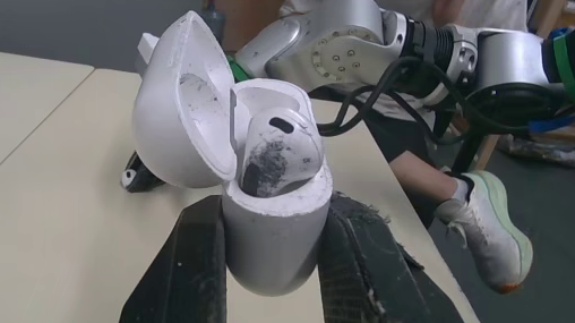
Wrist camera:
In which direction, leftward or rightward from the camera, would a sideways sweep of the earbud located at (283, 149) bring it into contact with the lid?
Leftward.
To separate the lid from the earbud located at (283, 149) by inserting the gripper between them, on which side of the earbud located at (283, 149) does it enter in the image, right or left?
Left.
